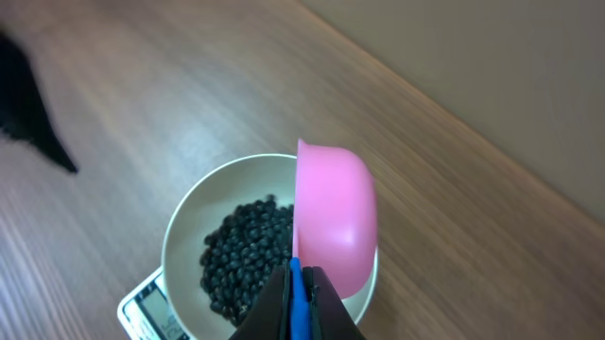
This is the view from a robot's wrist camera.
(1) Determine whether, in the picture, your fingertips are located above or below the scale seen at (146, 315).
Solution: above
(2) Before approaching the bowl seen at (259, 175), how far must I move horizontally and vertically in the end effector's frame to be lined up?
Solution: left: 4.0 centimetres; down: 5.7 centimetres
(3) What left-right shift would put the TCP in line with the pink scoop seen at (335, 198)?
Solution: right: 1.4 centimetres
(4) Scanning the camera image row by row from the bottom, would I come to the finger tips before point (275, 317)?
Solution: no
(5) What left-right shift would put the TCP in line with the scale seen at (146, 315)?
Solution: left: 14.7 centimetres
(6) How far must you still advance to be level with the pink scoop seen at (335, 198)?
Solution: 3.5 centimetres
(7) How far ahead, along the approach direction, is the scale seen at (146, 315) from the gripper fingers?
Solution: 13.3 centimetres
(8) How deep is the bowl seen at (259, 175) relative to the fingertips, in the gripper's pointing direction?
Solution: 19.6 centimetres
